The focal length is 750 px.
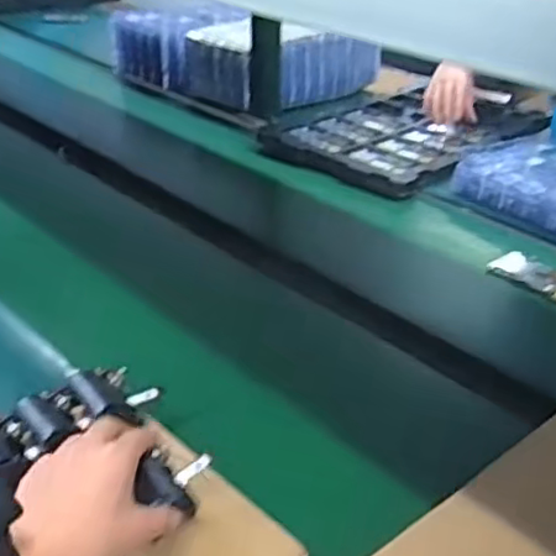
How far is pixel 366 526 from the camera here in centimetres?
77.3

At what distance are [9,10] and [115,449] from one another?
2112 millimetres

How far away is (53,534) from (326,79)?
1.26 m

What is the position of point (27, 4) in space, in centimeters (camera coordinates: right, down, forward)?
(-75.9, -83.5, 238.3)

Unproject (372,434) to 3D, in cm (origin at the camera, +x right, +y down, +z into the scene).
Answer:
(10.2, 16.8, 79.7)

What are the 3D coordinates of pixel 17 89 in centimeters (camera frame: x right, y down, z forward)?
(-85.8, -62.5, 258.5)

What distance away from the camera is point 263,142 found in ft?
4.41

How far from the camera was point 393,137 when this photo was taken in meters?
1.38

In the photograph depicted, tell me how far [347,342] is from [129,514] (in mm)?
372

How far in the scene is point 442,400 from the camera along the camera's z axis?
0.77 metres

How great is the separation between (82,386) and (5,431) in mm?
75

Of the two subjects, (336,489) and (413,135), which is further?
(413,135)

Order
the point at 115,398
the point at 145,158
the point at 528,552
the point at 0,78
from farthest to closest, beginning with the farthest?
the point at 0,78
the point at 145,158
the point at 115,398
the point at 528,552

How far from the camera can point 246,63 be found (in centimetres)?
141.7

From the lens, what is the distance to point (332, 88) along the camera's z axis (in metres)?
1.59

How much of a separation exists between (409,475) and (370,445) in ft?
0.18

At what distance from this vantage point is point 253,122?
1429 mm

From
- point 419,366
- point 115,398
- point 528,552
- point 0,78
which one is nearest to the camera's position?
point 528,552

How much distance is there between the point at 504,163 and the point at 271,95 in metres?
0.47

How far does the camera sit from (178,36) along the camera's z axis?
1.57 m

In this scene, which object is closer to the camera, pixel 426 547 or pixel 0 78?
pixel 426 547

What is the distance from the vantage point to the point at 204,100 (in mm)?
1525

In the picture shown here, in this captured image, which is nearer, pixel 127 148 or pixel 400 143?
pixel 400 143
